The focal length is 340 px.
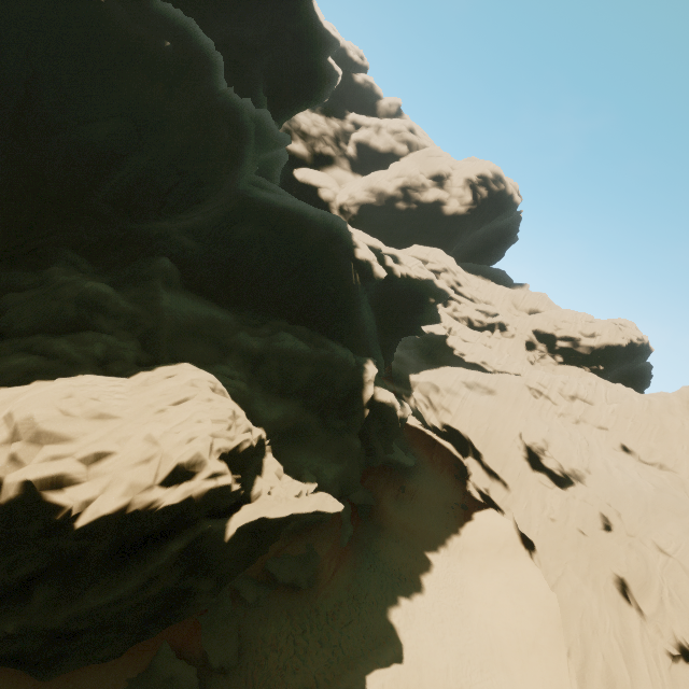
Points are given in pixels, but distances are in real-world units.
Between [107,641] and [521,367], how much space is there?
5168 centimetres

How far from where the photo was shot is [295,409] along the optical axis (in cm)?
2048

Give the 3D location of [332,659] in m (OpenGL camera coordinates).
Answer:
(-0.65, -16.54, -18.09)

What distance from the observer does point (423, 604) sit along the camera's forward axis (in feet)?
80.4

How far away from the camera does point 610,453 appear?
1436 inches

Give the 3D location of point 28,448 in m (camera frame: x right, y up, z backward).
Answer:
(-8.25, -2.71, -9.00)

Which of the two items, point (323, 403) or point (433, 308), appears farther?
point (433, 308)

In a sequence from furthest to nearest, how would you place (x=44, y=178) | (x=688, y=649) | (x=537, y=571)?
(x=537, y=571) → (x=688, y=649) → (x=44, y=178)

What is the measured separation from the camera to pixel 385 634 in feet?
68.5

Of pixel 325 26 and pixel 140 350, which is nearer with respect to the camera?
pixel 140 350

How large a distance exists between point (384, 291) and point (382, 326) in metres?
3.90

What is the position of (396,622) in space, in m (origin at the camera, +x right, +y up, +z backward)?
(3.34, -17.80, -22.03)

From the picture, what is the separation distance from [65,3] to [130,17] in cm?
271

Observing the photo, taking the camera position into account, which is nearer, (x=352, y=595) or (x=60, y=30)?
(x=60, y=30)

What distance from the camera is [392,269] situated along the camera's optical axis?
115 ft

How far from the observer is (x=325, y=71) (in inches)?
1933

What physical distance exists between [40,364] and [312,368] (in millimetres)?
14404

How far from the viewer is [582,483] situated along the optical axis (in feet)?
109

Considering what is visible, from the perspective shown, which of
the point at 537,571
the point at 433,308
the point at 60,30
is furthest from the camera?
the point at 433,308

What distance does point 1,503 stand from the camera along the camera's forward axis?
27.8 feet

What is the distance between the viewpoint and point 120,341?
592 inches

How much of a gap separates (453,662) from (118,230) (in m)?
33.4

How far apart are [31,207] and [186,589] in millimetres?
20389
